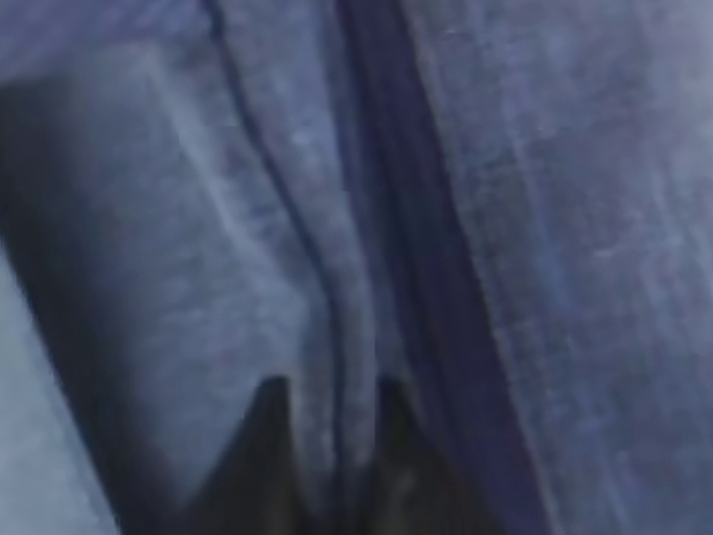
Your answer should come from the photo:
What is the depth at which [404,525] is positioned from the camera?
0.087m

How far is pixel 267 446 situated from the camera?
100mm

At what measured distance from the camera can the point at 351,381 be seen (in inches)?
4.06

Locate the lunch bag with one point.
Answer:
[555, 102]

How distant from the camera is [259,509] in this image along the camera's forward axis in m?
0.089

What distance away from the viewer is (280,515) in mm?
88

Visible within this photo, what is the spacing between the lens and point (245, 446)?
101mm
